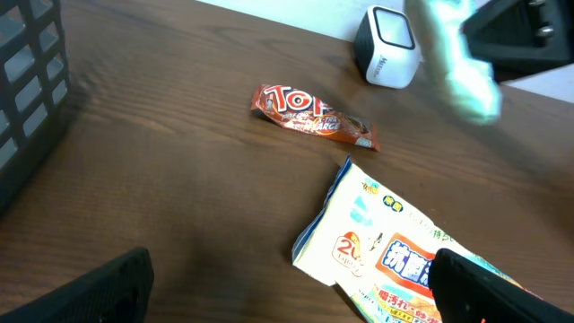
### What's the camera's distance to the surface at [309, 281]? I need it in millimeters. Roughly is fine. Answer in a sentence.
It's roughly 232 mm from the lens.

### Need to know if the surface at [399, 231] is further from the camera than the surface at [211, 306].
yes

### Tell me the distance from the camera to the surface at [177, 211]. I need it in millimeters. Roughly is fine. Tell me briefly.
238 mm, roughly.

